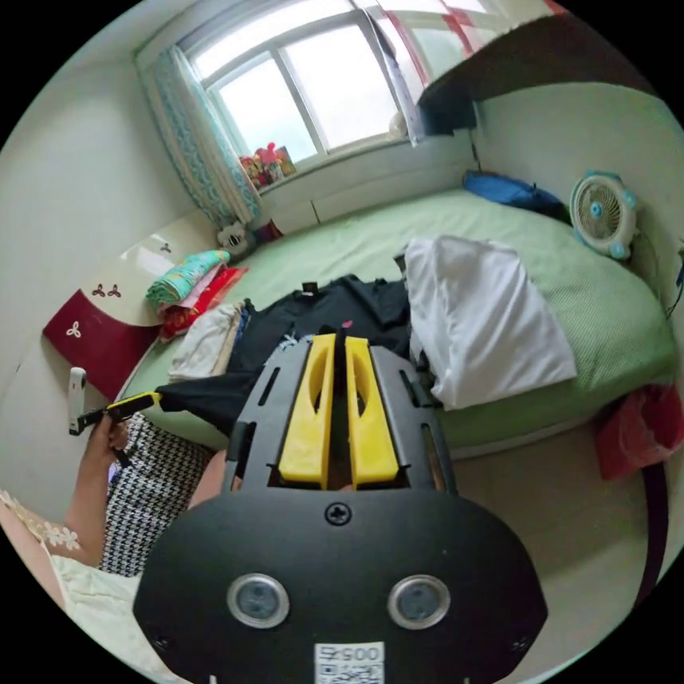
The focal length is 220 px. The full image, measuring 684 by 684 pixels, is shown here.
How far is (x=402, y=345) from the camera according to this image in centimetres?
55.3

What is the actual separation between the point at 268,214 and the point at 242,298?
52.08 inches

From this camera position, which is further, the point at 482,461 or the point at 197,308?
the point at 197,308

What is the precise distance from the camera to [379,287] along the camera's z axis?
0.755 meters

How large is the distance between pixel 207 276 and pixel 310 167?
4.599 ft

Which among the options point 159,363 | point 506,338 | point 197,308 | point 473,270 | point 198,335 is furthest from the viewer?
point 197,308

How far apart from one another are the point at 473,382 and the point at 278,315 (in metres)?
0.782

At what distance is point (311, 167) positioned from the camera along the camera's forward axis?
175.5 cm

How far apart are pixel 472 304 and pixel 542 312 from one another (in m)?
0.172

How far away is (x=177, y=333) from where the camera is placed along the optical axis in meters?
1.304

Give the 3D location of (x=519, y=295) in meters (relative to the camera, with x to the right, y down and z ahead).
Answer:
(0.407, -0.108, 0.409)

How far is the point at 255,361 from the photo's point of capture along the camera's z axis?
762 millimetres

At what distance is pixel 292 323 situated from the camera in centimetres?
85.1

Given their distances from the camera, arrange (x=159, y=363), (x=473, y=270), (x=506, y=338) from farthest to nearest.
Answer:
(x=159, y=363), (x=473, y=270), (x=506, y=338)

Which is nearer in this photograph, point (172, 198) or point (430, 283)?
point (430, 283)

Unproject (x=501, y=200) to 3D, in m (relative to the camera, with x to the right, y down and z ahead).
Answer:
(1.001, -0.893, 1.017)

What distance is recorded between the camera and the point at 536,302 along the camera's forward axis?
0.389 meters

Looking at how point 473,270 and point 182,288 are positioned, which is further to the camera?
point 182,288

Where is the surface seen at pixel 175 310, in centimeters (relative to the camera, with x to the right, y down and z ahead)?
(-117.6, -22.5, 131.5)

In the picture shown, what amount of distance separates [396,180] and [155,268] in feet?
7.283

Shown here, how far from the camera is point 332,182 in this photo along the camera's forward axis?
1.827 metres

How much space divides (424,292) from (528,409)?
366mm

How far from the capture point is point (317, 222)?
2083mm
